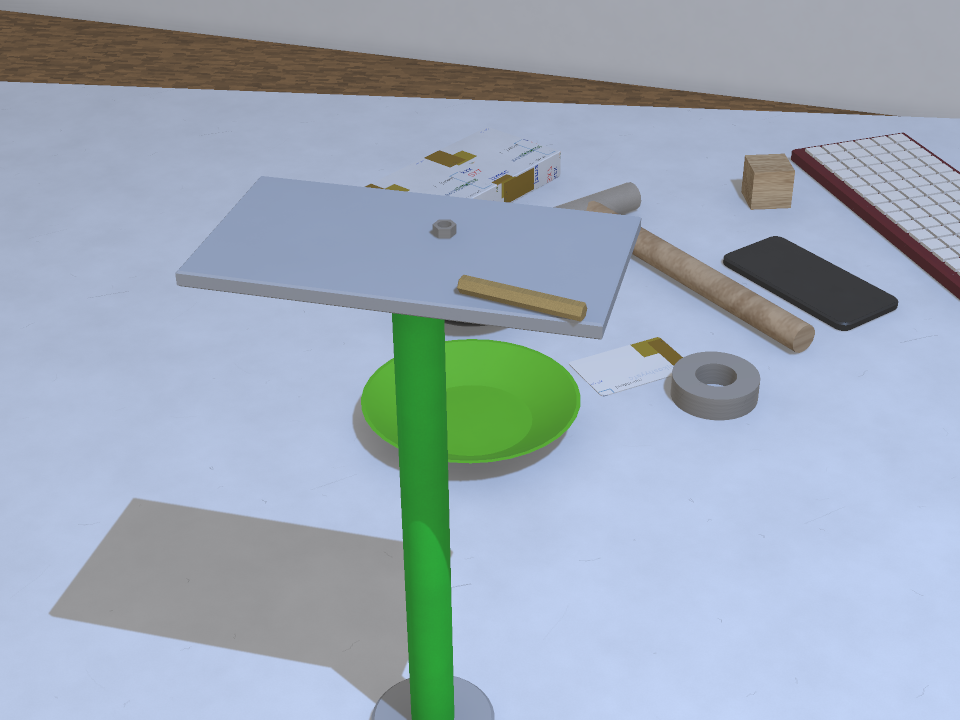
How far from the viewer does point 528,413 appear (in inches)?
42.90

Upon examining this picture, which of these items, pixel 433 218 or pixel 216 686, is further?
pixel 216 686

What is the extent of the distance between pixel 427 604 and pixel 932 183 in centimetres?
82.9

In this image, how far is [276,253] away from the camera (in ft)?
2.15

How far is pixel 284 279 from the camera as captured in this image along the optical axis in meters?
0.64

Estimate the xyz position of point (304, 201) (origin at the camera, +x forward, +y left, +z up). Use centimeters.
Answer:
(69.9, 8.5, 7.7)

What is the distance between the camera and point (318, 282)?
0.63 metres

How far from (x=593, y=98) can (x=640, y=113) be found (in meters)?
2.09

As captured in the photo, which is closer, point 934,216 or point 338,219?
point 338,219

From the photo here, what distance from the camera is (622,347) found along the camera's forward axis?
1.17 metres

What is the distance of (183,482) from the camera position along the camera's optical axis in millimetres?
1028

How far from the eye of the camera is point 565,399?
3.540 feet

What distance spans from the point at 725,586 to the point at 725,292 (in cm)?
34.4

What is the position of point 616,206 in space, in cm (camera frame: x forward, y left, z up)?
(135.2, -12.8, 14.4)

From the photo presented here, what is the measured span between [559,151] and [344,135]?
0.25m

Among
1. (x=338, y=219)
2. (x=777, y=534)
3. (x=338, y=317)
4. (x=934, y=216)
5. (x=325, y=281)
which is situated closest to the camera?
(x=325, y=281)

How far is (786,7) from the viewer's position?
11.369ft
